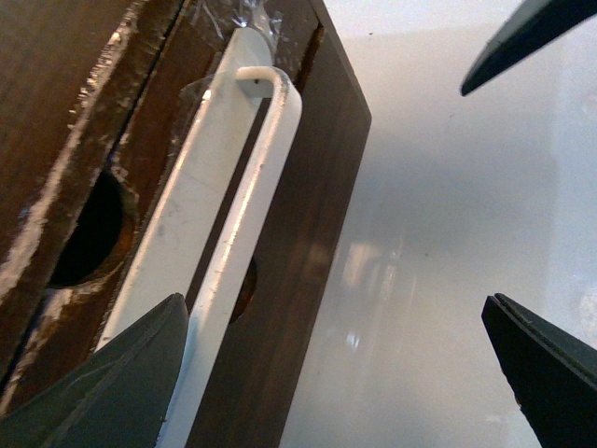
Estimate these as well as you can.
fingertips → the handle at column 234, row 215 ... 48 mm
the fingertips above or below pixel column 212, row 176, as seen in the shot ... below
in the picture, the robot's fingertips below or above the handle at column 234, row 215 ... below
